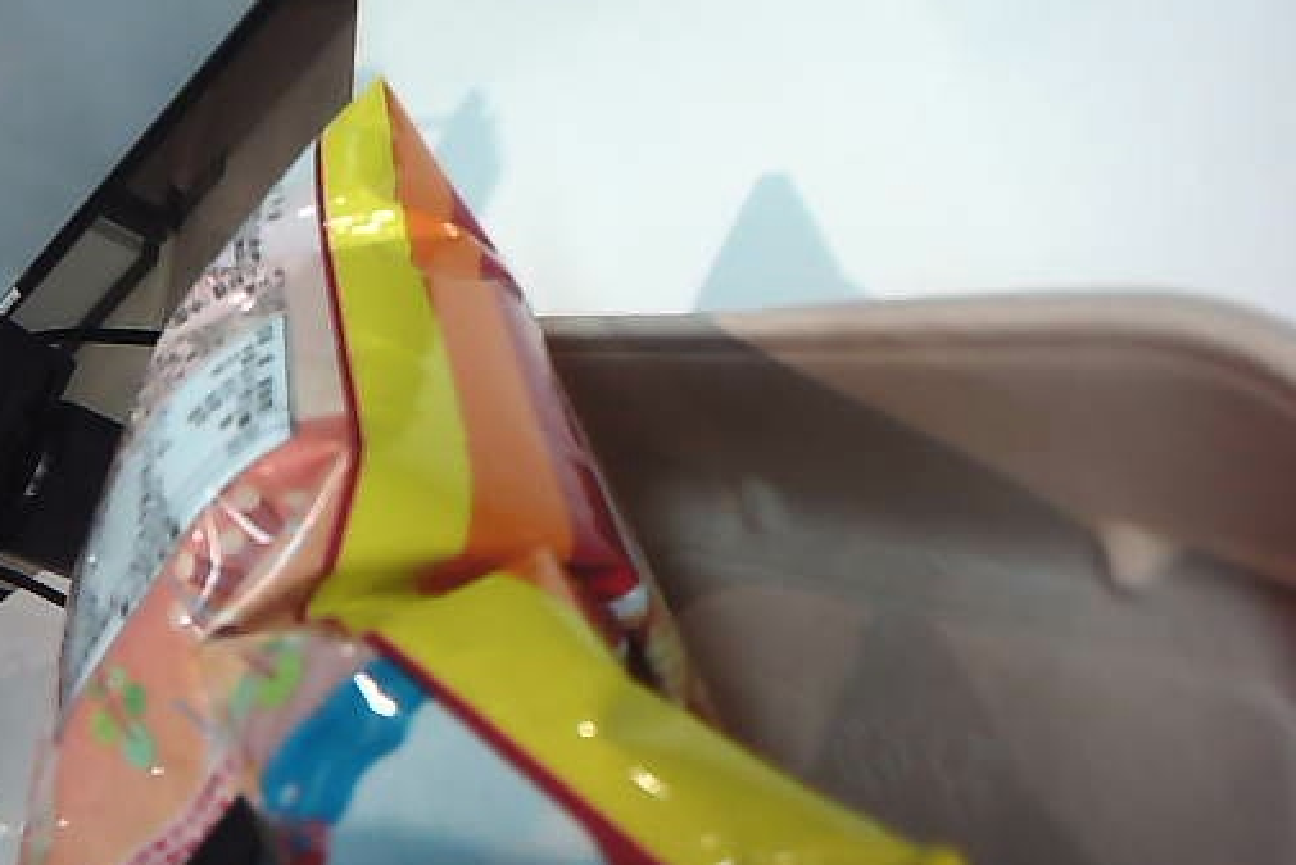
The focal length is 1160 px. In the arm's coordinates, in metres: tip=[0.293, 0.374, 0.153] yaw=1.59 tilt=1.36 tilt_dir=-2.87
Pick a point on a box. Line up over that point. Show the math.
Box: pixel (937, 578)
Going straight down, the gripper lands: below the image
Error right in the image ~ -0.006 m
Error up in the image ~ 0.065 m
Image right, in the arm's axes = (cos(yaw), sin(yaw)) = (cos(1.59), sin(1.59)) = (-0.019, 1.000)
Image up, in the arm's axes = (-sin(yaw), cos(yaw)) = (-1.000, -0.019)
Move = error right * image right + error up * image up = -0.006 * (-0.019, 1.000) + 0.065 * (-1.000, -0.019) = (-0.065, -0.007) m
New position = tip + move = (0.293, 0.374) + (-0.065, -0.007) = (0.228, 0.367) m
Length of the move = sqrt((-0.065)**2 + (-0.007)**2) = 0.065 m
Already lined up (within 0.02 m)? 0.065 >= 0.02, so no
